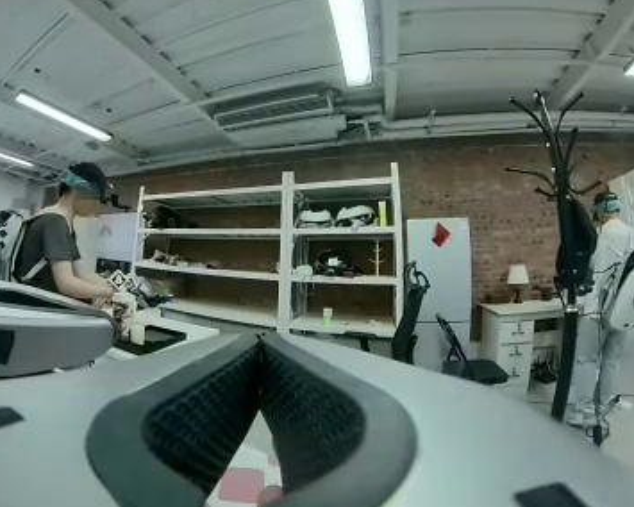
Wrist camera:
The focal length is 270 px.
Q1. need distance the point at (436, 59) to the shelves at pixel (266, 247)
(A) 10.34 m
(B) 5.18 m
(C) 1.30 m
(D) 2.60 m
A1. D

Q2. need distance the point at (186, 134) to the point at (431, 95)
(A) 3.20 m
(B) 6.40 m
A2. A

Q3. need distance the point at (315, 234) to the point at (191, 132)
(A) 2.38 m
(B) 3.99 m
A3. A

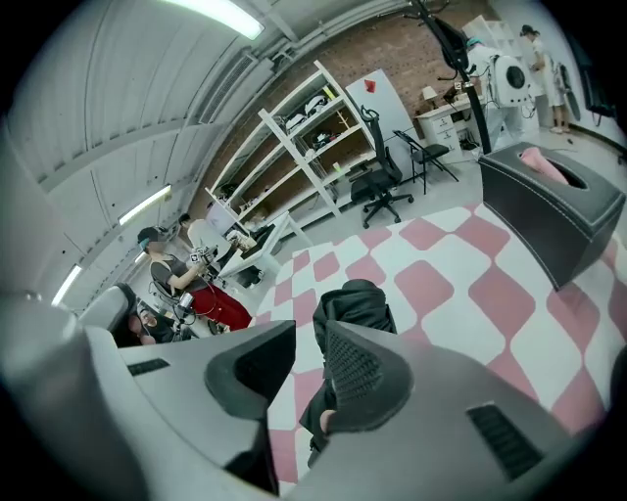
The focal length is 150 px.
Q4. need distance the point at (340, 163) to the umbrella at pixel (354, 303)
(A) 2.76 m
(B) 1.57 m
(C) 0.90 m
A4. A

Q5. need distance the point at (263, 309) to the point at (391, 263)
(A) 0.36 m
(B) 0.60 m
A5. A

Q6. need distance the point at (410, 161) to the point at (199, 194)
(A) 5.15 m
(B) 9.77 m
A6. A

